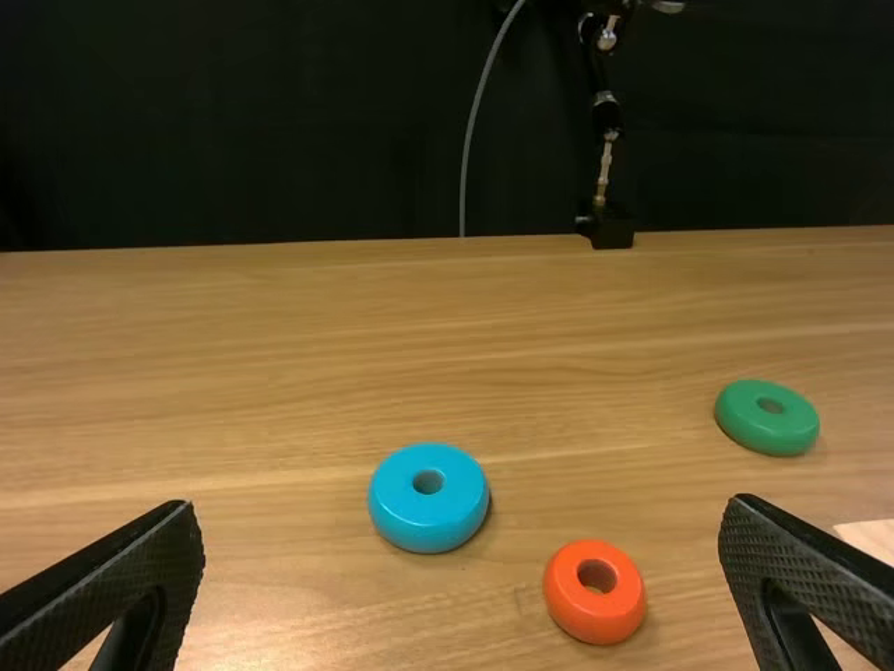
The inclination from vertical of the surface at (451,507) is 88°.
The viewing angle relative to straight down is 59°.
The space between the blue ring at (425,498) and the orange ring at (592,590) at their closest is 1.6 in.
